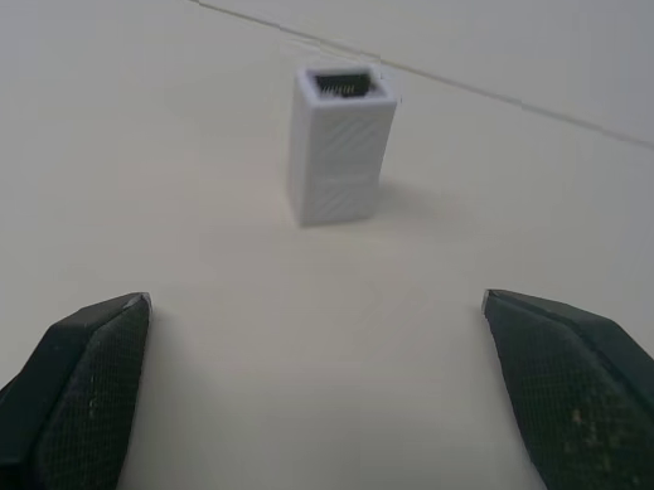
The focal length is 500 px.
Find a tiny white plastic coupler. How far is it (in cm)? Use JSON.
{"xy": [339, 144], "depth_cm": 10.1}
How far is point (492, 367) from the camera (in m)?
0.097
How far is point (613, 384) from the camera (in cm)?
6.3
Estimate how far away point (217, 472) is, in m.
0.083
